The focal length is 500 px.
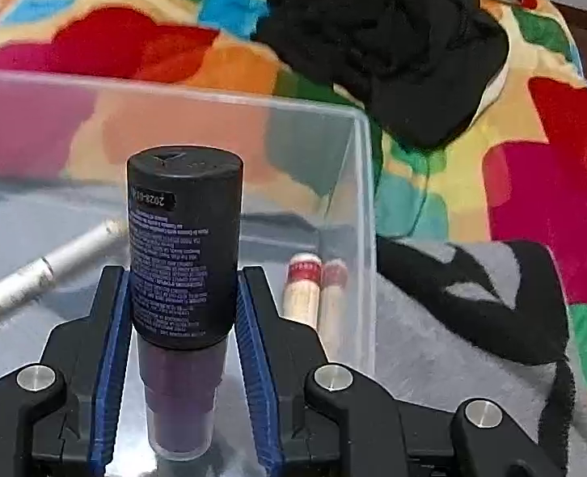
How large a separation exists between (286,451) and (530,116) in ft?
1.72

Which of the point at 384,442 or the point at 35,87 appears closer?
the point at 384,442

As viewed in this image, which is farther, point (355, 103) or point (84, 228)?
point (355, 103)

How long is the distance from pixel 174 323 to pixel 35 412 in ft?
0.14

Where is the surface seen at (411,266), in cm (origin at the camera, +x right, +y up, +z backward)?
(5.6, -1.4, -23.4)

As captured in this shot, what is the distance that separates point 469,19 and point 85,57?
0.46 metres

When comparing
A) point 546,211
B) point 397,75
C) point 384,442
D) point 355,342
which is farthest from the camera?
point 397,75

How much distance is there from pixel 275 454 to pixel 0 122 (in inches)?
8.77

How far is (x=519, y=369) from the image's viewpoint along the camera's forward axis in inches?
8.33

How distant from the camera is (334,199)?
0.24m

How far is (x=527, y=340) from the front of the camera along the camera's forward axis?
8.41 inches

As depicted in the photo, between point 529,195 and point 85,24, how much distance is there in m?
0.47

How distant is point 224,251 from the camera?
0.11 m

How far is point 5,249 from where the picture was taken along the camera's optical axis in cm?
22.2

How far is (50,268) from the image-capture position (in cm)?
21.2

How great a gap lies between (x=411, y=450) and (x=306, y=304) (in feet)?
0.45

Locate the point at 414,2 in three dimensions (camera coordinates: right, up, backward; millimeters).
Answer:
(163, 282, -561)

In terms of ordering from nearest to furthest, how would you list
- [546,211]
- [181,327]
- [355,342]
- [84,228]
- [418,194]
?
[181,327] < [355,342] < [84,228] < [546,211] < [418,194]

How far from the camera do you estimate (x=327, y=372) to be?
0.09 metres

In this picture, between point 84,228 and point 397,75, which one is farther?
point 397,75

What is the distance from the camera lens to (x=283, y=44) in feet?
1.70

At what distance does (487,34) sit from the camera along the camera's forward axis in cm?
54.8

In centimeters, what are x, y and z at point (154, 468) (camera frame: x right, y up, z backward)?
(-4.8, -8.9, -17.2)
